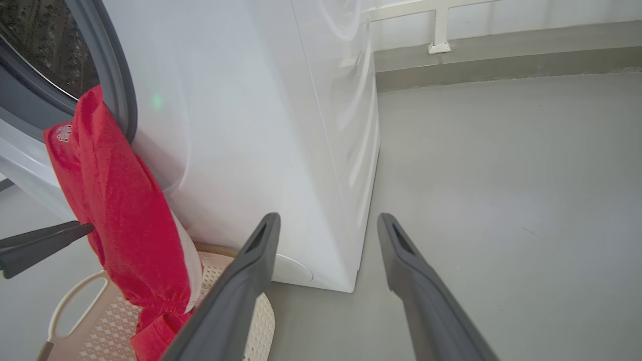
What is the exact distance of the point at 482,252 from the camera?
38.1 cm

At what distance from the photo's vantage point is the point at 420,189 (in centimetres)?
50.8

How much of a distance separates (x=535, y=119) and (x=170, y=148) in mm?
749

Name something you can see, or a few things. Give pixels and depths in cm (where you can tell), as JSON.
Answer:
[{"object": "low wall ledge", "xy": [501, 60], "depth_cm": 71.3}, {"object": "steel drum", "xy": [45, 45]}, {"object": "clothes", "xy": [120, 210], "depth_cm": 23.1}, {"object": "grey gasket", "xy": [117, 75], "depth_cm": 20.1}]

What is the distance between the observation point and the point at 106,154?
8.83 inches

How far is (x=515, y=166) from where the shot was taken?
1.603 feet

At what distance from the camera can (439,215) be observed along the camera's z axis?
45.0cm

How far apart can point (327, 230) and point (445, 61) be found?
0.759m

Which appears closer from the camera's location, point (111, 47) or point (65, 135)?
point (111, 47)

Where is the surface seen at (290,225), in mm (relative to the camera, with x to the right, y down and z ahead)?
(-32, 51, 263)

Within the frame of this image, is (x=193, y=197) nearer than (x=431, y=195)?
Yes

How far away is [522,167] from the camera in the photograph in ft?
1.581

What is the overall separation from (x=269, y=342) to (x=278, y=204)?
230 mm

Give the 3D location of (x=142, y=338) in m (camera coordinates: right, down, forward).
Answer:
(-0.230, 0.209, 0.308)

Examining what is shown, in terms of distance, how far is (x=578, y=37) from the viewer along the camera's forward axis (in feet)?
2.287

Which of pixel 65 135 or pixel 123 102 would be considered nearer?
pixel 123 102

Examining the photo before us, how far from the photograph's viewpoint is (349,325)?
0.349m

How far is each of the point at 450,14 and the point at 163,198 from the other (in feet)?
3.415
